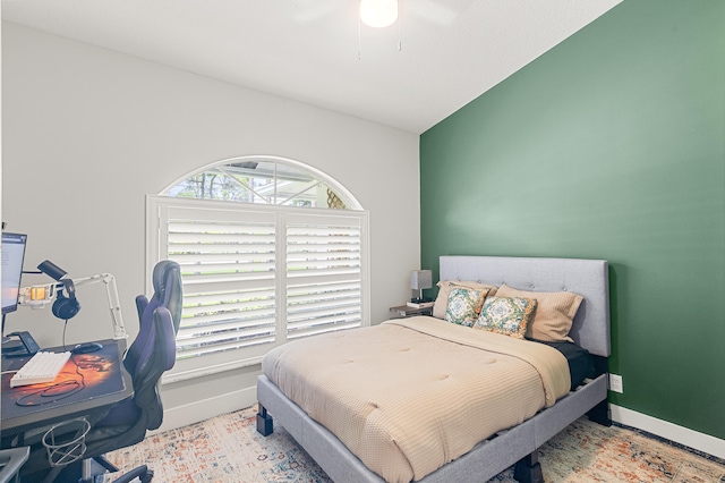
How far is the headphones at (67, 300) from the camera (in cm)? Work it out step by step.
Opposite edges: (66, 278), (66, 321)
True size ≈ 24.9 cm
Apparent size = 321 - 278 = 43 px
Focal length ≈ 380 px
Depth = focal length × true size / apparent size = 380 × 24.9 / 43 = 220.0 cm
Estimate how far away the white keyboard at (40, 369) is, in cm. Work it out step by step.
Opposite edges: (10, 386), (70, 352)
True size ≈ 32.2 cm
Apparent size = √((70 - 10)² + (386 - 352)²) = 69 px
Depth = focal length × true size / apparent size = 380 × 32.2 / 69 = 177.3 cm
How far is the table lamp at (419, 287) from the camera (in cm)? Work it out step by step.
Opposite edges: (421, 269), (421, 302)
True size ≈ 36.5 cm
Apparent size = 302 - 269 = 33 px
Depth = focal length × true size / apparent size = 380 × 36.5 / 33 = 420.3 cm
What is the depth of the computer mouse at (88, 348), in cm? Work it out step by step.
Opposite edges: (70, 351), (102, 345)
True size ≈ 18.4 cm
Apparent size = √((102 - 70)² + (351 - 345)²) = 33 px
Depth = focal length × true size / apparent size = 380 × 18.4 / 33 = 211.9 cm
